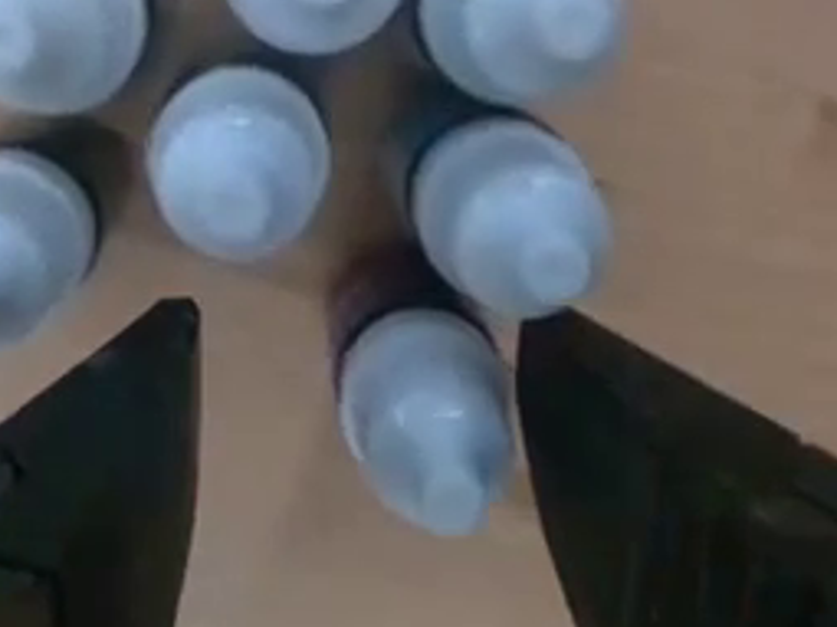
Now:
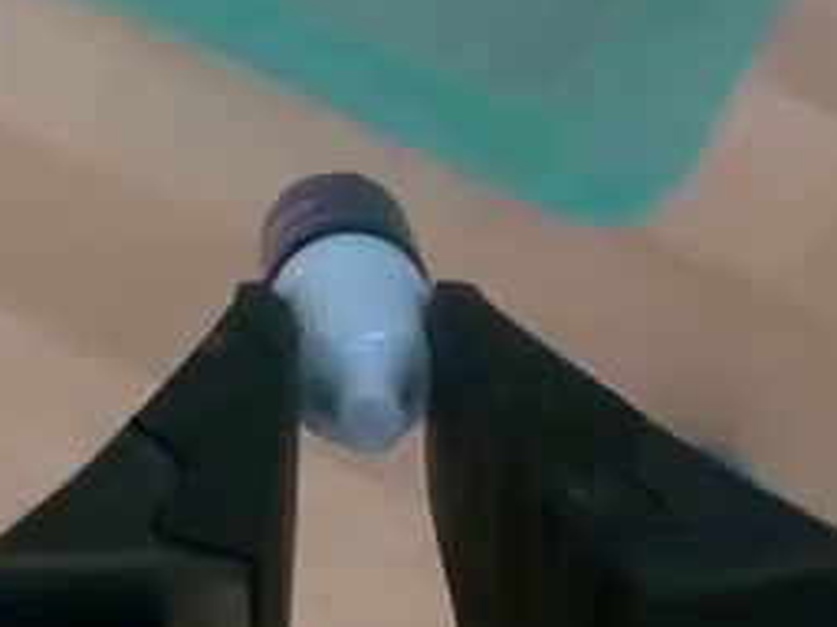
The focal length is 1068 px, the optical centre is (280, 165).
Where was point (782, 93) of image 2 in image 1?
out of view
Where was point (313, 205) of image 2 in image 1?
moved
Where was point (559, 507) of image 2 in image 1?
on the gripper
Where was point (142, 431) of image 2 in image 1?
on the gripper
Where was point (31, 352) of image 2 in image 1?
out of view
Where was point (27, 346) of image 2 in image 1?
out of view
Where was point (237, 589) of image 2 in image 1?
on the gripper
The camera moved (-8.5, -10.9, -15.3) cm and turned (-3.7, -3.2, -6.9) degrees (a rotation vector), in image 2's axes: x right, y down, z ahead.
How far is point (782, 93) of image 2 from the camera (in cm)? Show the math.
In image 1: out of view, so can't triangulate
Depth by eye ≈ 25.4 cm
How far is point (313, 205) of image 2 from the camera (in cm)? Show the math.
In image 1: it moved, so can't triangulate
Depth by eye ≈ 11.9 cm
